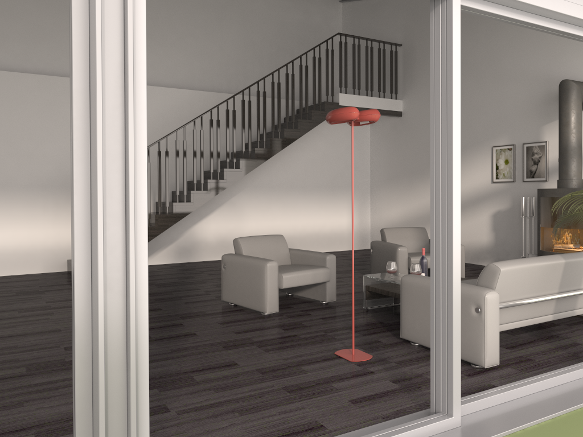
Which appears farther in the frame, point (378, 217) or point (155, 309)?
point (378, 217)

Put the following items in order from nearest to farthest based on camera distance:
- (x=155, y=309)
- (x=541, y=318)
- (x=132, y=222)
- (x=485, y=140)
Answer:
(x=132, y=222) < (x=541, y=318) < (x=155, y=309) < (x=485, y=140)

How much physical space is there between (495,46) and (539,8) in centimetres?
566

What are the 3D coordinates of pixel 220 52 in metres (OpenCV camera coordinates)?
(-1.42, -2.95, 10.11)

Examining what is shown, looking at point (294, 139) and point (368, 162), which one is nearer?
point (294, 139)

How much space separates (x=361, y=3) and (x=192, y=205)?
6.18 metres

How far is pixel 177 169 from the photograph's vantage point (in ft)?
25.2

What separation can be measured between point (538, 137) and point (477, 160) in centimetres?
113

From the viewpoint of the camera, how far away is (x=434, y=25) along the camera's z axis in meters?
2.58

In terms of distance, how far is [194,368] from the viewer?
3.44 meters

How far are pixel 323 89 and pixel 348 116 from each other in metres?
8.09

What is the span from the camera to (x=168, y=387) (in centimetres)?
310

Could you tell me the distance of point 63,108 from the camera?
7.77m

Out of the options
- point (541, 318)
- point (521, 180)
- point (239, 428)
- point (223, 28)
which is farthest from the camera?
point (223, 28)

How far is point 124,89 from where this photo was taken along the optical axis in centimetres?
170

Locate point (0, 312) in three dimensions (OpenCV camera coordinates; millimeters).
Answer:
(-2934, 1148, 5092)

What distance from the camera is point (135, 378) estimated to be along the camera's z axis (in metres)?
1.68

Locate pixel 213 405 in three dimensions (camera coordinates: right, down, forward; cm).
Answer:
(-44, 116, 284)

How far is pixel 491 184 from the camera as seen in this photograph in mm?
8087

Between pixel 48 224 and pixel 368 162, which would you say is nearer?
pixel 48 224

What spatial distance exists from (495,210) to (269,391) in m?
6.11

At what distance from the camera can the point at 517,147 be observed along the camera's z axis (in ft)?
25.2

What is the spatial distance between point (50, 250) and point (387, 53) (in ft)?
23.7
